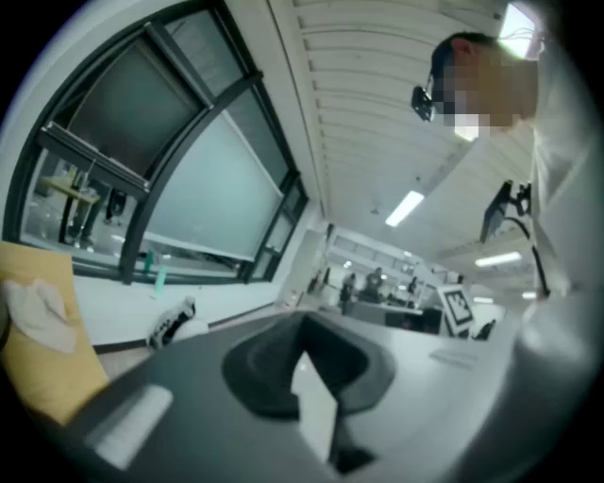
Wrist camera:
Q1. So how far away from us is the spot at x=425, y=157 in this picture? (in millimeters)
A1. 1000 millimeters

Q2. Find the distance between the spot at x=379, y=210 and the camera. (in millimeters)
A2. 2069 millimeters

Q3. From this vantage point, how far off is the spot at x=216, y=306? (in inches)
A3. 47.7 inches

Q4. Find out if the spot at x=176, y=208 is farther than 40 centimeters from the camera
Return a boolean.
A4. true

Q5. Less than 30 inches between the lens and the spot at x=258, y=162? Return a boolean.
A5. false

